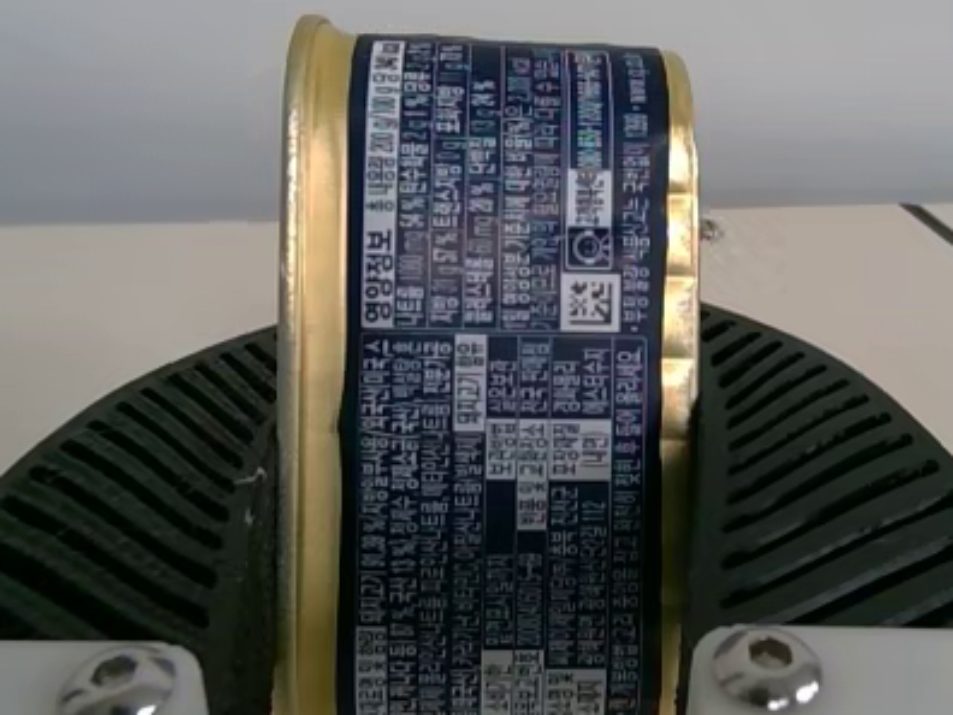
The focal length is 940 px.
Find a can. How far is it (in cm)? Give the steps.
Position in the image: (489, 290)
Endpoints: (281, 392), (695, 396)
Apparent span = √((695 - 281)² + (396 - 392)²) = 414 px
Actual span ≈ 4.6 cm
Distance = focal length · actual span / apparent span = 940 · 4.6 / 414 = 10.4 cm
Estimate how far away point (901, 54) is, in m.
0.545
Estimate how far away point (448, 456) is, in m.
0.103
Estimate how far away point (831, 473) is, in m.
0.097
